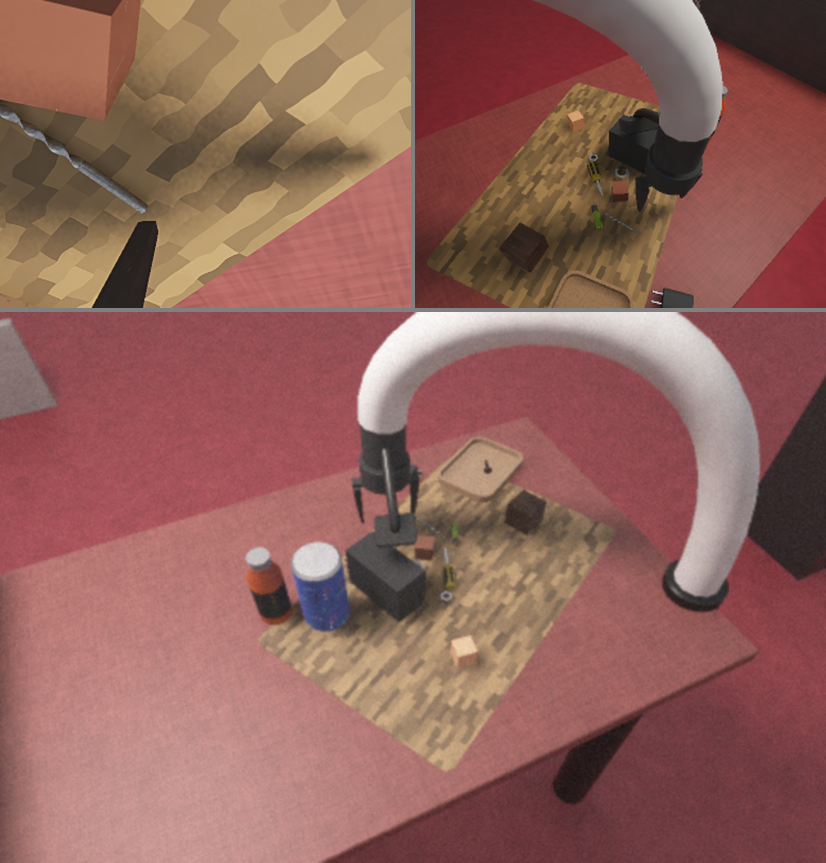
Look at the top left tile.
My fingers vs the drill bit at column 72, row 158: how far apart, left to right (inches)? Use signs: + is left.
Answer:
2.7
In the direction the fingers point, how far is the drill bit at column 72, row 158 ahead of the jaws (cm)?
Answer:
2.5
